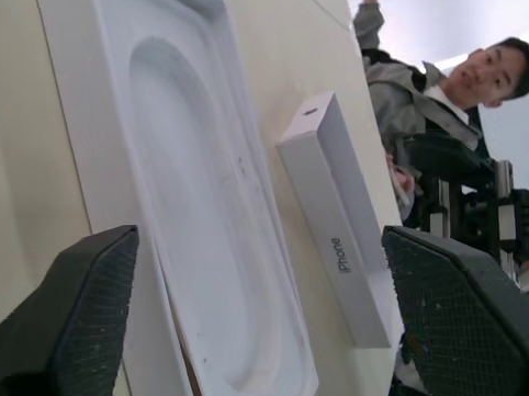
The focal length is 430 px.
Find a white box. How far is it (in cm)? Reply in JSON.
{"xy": [317, 154], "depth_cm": 28.8}
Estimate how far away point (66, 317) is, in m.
0.062
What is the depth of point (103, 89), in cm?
12.0
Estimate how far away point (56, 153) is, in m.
0.125
